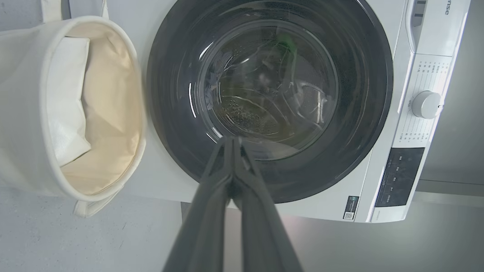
[request] Please check if the round knob's width goes beyond 2.3 centimetres.
[reply] yes
[request] Can you tell how far the round knob is from the camera? A rough figure will do.
[reply] 44 centimetres
